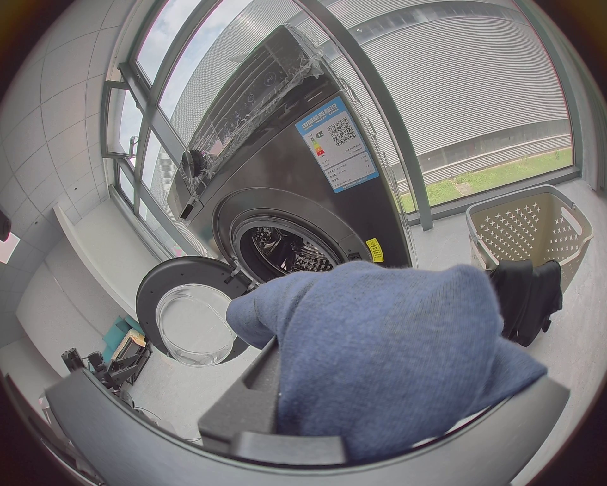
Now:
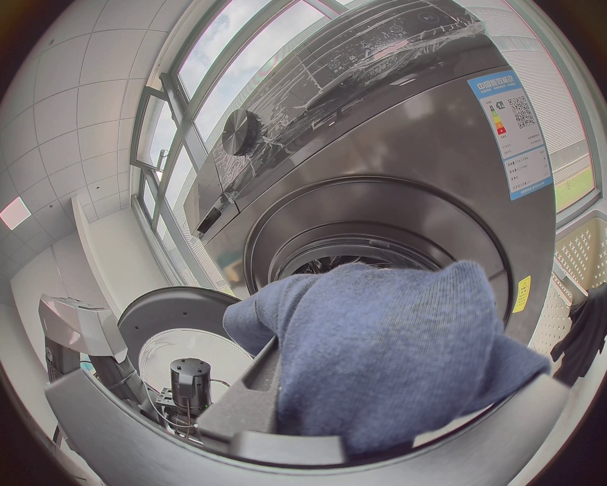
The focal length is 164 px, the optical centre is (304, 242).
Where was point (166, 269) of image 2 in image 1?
[154, 248]
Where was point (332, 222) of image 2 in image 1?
[250, 209]
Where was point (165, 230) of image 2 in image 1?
[147, 211]
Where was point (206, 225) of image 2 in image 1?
[185, 214]
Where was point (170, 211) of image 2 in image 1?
[148, 192]
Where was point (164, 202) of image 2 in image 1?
[141, 185]
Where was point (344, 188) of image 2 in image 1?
[248, 192]
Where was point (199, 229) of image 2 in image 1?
[181, 216]
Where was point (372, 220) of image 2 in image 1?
[267, 207]
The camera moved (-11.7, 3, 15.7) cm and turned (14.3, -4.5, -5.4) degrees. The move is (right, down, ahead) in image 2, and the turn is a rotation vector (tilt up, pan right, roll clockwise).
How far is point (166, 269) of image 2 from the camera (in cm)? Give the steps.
In image 1: (154, 248)
Lens distortion: too large to triangulate
Depth: about 298.9 cm
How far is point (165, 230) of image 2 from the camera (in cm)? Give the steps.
In image 1: (147, 211)
Lens distortion: too large to triangulate
Depth: about 254.5 cm
